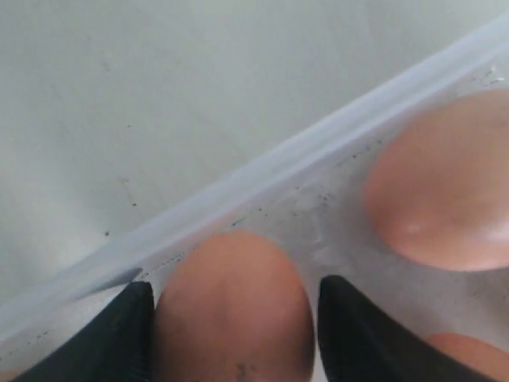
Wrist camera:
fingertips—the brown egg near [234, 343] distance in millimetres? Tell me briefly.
My estimate: 25 mm.
